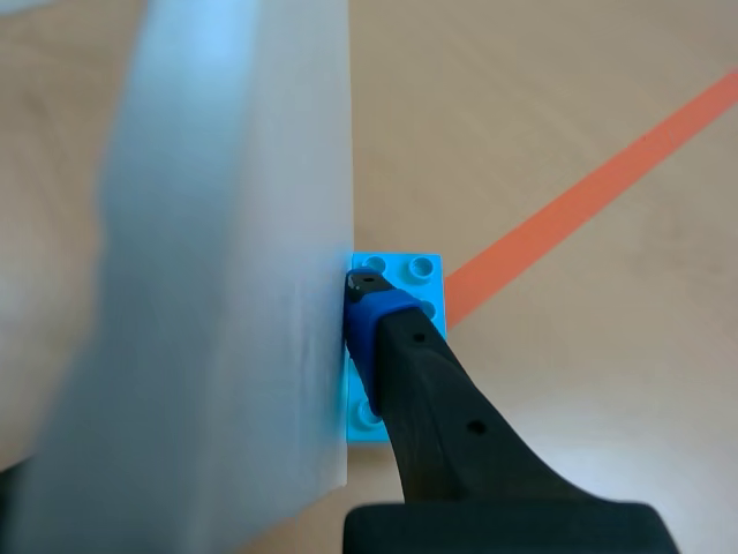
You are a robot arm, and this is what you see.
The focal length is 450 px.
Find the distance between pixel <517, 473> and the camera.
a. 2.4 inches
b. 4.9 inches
a. 2.4 inches
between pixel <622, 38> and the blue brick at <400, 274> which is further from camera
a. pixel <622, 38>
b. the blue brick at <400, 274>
a. pixel <622, 38>
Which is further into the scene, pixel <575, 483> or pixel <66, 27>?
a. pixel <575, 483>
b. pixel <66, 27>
b. pixel <66, 27>
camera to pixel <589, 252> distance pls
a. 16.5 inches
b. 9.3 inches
b. 9.3 inches
